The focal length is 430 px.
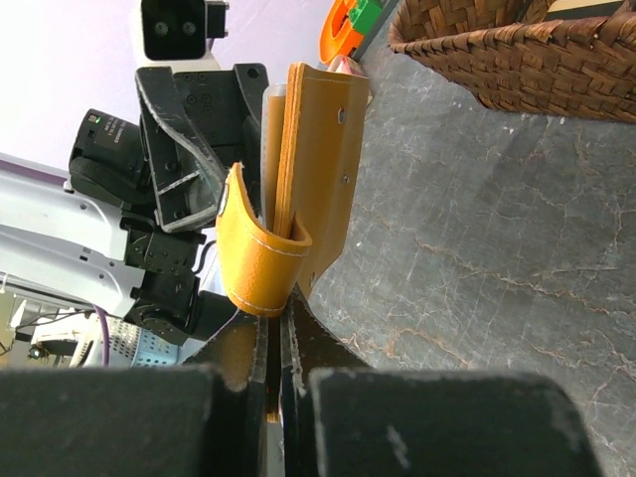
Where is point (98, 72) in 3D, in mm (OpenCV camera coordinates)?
(-345, -262, 646)

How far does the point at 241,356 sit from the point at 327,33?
1.806ft

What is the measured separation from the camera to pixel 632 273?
0.575 feet

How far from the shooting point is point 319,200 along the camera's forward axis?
0.131 m

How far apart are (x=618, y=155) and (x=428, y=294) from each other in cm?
12.0

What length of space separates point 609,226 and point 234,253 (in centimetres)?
16.5

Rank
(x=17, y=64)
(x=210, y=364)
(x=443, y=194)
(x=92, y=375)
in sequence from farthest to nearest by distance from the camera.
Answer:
(x=17, y=64), (x=443, y=194), (x=210, y=364), (x=92, y=375)

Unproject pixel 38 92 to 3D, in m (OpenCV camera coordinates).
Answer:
(-0.440, -0.229, 0.636)

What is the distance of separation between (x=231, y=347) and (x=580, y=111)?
199 mm

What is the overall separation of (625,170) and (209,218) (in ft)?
0.617

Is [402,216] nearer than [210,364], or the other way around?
[210,364]

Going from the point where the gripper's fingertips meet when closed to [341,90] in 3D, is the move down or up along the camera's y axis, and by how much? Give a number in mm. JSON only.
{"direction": "up", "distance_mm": 60}

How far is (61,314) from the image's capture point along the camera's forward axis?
789 mm

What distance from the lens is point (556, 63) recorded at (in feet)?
0.548

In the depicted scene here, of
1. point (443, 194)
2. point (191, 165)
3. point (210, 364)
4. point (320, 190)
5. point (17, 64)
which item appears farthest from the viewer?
point (17, 64)

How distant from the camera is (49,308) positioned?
30.97 inches

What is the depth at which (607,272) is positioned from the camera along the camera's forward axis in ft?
0.603

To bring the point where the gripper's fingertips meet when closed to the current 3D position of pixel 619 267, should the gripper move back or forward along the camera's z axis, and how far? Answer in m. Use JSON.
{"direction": "forward", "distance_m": 0.032}

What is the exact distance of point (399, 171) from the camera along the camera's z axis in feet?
1.139

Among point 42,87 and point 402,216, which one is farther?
point 42,87

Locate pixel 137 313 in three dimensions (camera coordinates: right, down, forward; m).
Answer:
(-0.201, 0.084, 0.461)

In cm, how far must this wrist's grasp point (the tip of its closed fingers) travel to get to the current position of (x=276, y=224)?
4.5

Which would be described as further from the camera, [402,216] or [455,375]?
[402,216]

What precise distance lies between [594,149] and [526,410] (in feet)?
0.696

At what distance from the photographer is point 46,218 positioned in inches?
14.17

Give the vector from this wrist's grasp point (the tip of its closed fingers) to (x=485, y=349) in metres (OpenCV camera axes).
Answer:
(0.098, 0.038, 0.073)

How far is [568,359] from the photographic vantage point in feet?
0.608
